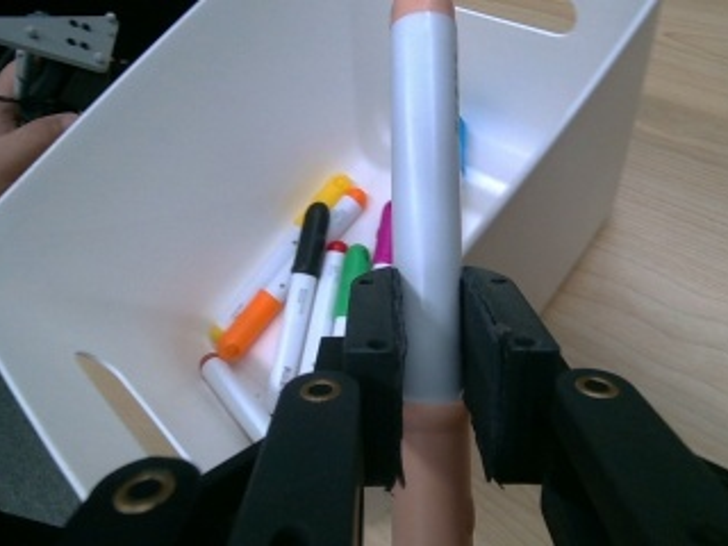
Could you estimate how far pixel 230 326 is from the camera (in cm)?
30.0

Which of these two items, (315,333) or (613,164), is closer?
(613,164)

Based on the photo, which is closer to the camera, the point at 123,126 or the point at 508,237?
the point at 508,237

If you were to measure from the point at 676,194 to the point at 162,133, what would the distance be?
275 millimetres

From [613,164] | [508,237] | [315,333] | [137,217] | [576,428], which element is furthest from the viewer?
[315,333]

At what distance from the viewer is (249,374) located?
299mm

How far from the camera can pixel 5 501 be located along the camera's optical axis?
3.461 ft

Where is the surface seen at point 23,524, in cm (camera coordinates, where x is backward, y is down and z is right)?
(-47.1, 23.4, -31.5)

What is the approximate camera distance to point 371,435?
7.6cm

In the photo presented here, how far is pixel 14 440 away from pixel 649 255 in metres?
1.32

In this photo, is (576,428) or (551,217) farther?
(551,217)

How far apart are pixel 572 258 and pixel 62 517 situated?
3.735 ft

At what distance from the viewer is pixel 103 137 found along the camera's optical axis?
0.23 metres

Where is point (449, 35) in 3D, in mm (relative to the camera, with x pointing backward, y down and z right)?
(-97, -47, 17)

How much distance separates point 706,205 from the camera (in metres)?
0.26

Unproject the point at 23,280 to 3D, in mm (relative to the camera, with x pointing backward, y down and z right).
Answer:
(-219, 3, -147)

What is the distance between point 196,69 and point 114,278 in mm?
113

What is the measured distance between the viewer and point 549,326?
259mm

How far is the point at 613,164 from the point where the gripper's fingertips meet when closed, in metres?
0.15

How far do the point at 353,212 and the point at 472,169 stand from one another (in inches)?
3.14

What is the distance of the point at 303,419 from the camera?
0.214 ft

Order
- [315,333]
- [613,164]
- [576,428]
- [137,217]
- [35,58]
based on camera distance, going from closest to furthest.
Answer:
1. [576,428]
2. [613,164]
3. [137,217]
4. [315,333]
5. [35,58]

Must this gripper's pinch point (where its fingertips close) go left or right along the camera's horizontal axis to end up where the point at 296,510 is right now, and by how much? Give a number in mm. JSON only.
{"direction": "left", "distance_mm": 21}

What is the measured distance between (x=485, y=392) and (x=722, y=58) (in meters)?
0.33

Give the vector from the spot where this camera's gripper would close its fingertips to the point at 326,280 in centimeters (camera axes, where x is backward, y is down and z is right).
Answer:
(-17.9, -0.2, -3.5)

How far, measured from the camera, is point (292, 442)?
0.06 meters

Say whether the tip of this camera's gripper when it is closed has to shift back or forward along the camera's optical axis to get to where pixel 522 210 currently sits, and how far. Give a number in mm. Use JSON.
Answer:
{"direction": "forward", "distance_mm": 35}
